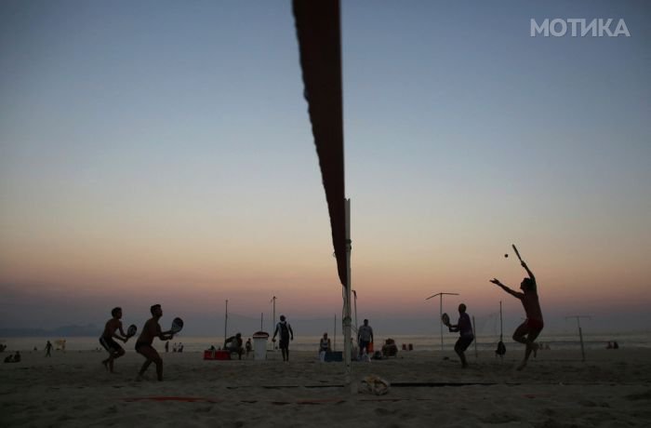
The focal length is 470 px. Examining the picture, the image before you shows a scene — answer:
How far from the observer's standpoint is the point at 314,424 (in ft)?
15.1

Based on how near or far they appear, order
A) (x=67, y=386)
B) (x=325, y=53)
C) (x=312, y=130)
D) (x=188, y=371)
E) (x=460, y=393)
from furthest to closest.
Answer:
(x=188, y=371)
(x=67, y=386)
(x=460, y=393)
(x=312, y=130)
(x=325, y=53)

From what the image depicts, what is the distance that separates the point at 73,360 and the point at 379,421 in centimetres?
2120

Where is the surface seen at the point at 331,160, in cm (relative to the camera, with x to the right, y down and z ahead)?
(4, -40, 348)

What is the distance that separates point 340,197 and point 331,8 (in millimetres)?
3141

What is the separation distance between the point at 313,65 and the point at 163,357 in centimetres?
2385

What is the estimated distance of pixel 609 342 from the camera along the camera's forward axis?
120 ft

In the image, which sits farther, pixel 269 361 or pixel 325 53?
pixel 269 361

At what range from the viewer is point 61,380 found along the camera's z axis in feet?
31.9

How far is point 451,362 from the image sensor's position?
44.8ft

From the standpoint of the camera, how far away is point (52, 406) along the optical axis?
18.4 feet

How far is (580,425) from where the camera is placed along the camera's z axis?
437 cm

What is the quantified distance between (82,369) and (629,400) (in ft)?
40.3

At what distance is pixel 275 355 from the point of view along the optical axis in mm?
22719

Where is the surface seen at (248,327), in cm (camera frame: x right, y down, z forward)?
(-467, 688, 2855)

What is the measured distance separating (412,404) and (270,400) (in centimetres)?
183

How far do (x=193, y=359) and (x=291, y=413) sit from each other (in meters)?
16.9

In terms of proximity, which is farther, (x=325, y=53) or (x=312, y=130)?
(x=312, y=130)

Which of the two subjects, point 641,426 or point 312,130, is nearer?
point 312,130

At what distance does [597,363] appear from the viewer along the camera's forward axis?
1315 centimetres

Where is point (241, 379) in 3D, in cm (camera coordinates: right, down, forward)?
(-168, 330, 939)

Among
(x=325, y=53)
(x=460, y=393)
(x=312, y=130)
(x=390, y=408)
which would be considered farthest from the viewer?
(x=460, y=393)

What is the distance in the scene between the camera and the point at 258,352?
18156 millimetres
